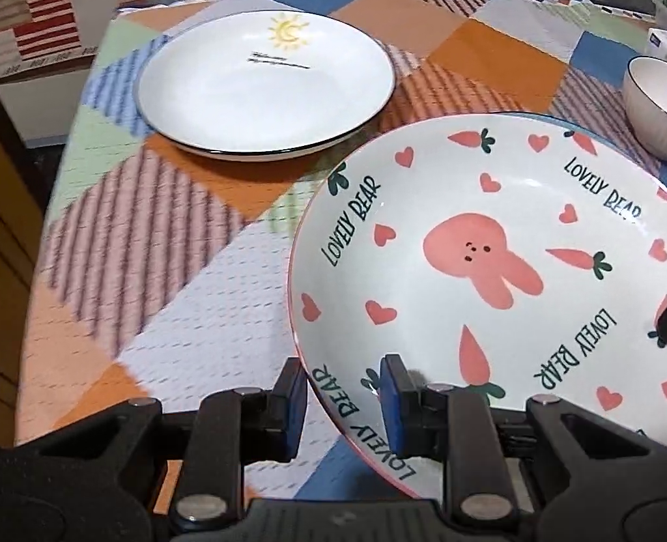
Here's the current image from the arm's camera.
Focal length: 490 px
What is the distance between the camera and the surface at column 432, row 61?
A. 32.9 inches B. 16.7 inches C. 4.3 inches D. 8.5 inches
B
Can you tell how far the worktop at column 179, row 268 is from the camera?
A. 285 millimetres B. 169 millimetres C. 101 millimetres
A
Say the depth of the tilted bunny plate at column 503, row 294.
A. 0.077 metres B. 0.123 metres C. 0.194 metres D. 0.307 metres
C
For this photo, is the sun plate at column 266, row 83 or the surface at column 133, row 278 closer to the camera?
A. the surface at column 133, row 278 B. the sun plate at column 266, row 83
A
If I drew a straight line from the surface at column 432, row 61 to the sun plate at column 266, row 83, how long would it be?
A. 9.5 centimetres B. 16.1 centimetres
B
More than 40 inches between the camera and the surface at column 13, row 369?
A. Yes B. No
B
